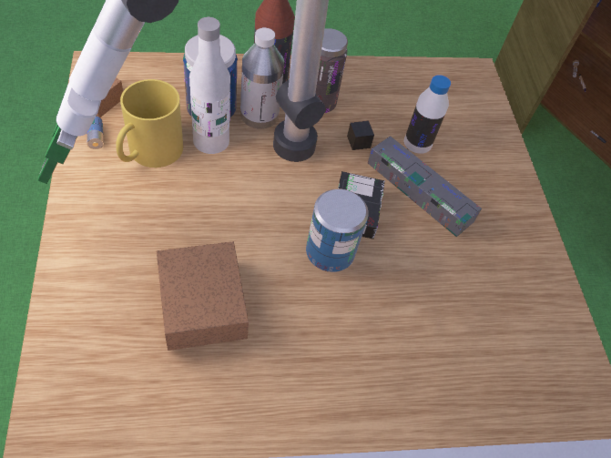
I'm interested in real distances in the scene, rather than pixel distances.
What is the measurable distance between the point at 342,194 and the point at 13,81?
1.50 metres

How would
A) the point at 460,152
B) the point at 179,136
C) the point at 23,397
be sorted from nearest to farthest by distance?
the point at 23,397 → the point at 179,136 → the point at 460,152

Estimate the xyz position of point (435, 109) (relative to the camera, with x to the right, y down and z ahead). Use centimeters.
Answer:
(20.4, -18.7, 98.1)

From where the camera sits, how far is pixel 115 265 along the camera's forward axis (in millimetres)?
874

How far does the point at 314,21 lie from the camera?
0.81 metres

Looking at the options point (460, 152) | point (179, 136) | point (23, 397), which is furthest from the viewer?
point (460, 152)

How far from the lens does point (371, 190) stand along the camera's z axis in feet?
3.16

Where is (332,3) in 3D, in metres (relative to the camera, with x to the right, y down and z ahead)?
(0.102, -0.844, 2.323)

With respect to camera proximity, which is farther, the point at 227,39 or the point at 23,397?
the point at 227,39

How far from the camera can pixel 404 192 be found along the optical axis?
1.00 m

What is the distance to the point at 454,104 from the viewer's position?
114.2cm

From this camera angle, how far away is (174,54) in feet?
3.73

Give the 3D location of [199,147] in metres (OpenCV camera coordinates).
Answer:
(-0.172, -0.134, 1.005)

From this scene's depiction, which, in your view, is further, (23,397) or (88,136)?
(88,136)

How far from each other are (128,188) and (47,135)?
1014 millimetres

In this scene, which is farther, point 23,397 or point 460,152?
point 460,152

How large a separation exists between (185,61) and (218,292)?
389mm

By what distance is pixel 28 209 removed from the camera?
65.27 inches

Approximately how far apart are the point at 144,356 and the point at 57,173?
344 millimetres

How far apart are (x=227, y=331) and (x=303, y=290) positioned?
0.14 m

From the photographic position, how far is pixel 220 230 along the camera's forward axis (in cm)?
92.7

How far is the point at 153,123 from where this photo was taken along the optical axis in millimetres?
902

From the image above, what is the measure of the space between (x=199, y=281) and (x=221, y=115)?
0.28 meters
